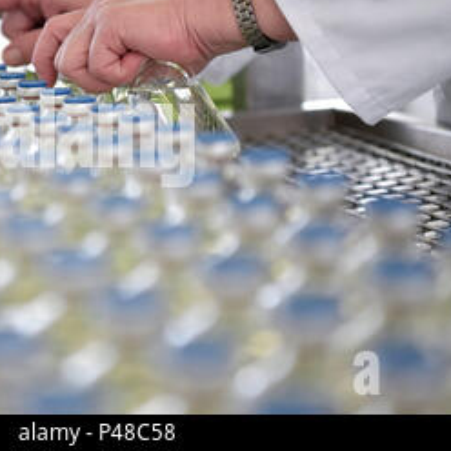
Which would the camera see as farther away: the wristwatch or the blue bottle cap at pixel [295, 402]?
the wristwatch
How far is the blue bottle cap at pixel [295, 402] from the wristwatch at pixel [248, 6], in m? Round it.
~0.37 m
